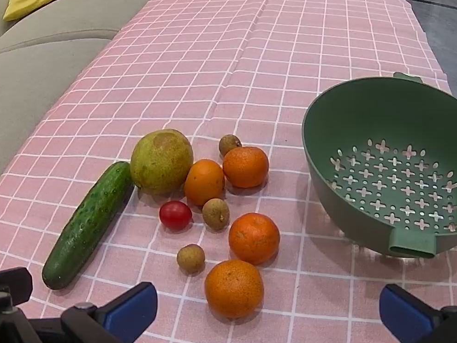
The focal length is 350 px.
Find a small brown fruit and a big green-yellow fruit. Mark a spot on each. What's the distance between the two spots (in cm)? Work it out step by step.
Small brown fruit: at (216, 215), depth: about 31.0 cm
Big green-yellow fruit: at (163, 154), depth: about 31.0 cm
Gap in the image plane: about 7.6 cm
Depth gap = 31.0 - 31.0 = 0.0 cm
Straight-line distance = sqrt(gap in the image plane^2 + depth gap^2) = sqrt(7.6^2 + 0.0^2) = 7.6 cm
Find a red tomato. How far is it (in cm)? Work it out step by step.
Location: (175, 215)
Opposite edges: (164, 204), (186, 226)
Span in pixels = sqrt((186 - 164)^2 + (226 - 204)^2) = 31 px
Real span: about 2.9 cm
Distance = focal length * real span / span in pixels = 350 * 2.9 / 31 = 32.7 cm
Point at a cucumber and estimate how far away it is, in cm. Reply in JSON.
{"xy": [80, 236], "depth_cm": 28.8}
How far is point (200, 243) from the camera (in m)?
0.316
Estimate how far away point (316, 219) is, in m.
0.327
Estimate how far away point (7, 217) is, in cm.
34.4
